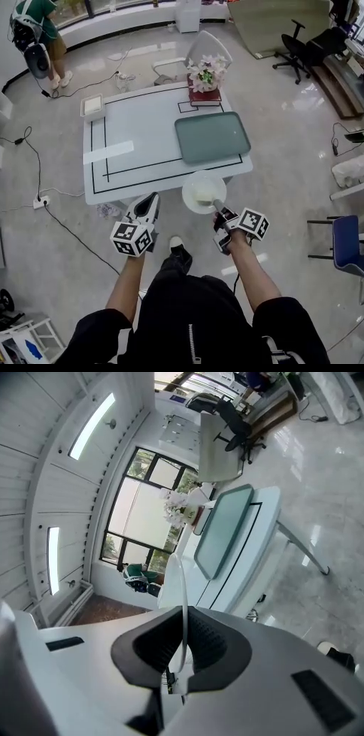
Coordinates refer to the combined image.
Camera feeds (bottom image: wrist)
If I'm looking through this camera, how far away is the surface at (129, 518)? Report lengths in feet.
Looks like 10.2 ft.
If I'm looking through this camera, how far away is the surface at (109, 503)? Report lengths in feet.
Looks like 9.0 ft.
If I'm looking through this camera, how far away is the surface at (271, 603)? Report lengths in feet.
Looks like 2.5 ft.
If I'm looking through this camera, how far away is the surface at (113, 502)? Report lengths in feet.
Looks like 9.5 ft.
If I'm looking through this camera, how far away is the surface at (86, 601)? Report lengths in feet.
Looks like 9.1 ft.
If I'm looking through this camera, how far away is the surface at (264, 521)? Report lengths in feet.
Looks like 0.7 ft.
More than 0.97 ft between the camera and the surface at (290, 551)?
Yep.
